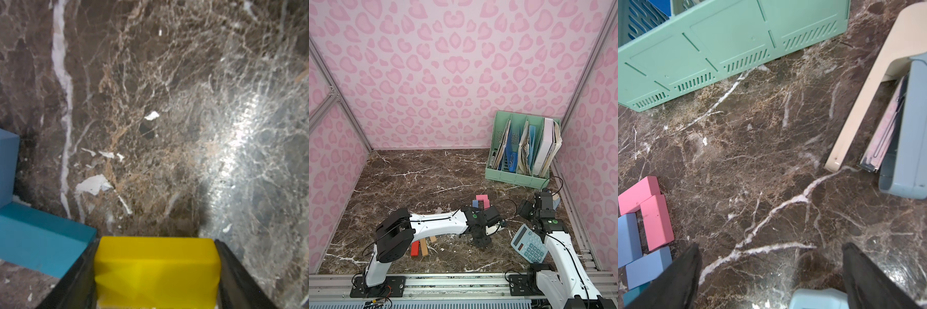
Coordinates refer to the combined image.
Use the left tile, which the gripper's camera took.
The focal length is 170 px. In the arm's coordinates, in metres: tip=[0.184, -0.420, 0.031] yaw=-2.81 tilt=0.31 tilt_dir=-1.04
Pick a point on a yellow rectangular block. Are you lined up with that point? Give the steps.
Yellow rectangular block: at (157, 267)
Going straight down, the gripper lands at: (157, 251)
Offset right in the picture ≈ 0.000 m
Offset up in the picture ≈ 0.004 m
Picture right, in the arm's axes = (cos(yaw), sin(yaw)) = (cos(-2.81), sin(-2.81)) = (-0.946, -0.326)
Picture up, in the arm's axes = (-sin(yaw), cos(yaw)) = (0.326, -0.946)
Move = offset right × picture right + offset up × picture up = 0.000 × (-0.946, -0.326) + 0.004 × (0.326, -0.946) = (0.001, -0.004) m
New position = tip + move = (0.184, -0.420) + (0.001, -0.004) = (0.185, -0.424) m
Distance to move = √(0.001² + (-0.004)²) = 0.004 m
Lined up (within 0.02 m)? 0.004 < 0.02, so yes
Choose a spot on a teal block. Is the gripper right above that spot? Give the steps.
Teal block: at (38, 240)
Going straight down, the gripper lands at: (157, 251)
Offset right in the picture ≈ -0.073 m
Offset up in the picture ≈ 0.000 m
Picture right, in the arm's axes = (cos(yaw), sin(yaw)) = (cos(-2.81), sin(-2.81)) = (-0.946, -0.326)
Picture up, in the arm's axes = (-sin(yaw), cos(yaw)) = (0.326, -0.946)
Move = offset right × picture right + offset up × picture up = -0.073 × (-0.946, -0.326) + 0.000 × (0.326, -0.946) = (0.069, 0.024) m
New position = tip + move = (0.184, -0.420) + (0.069, 0.024) = (0.253, -0.396) m
Distance to move = √(0.069² + 0.024²) = 0.073 m
Lined up (within 0.02 m)? 0.073 ≥ 0.02, so no
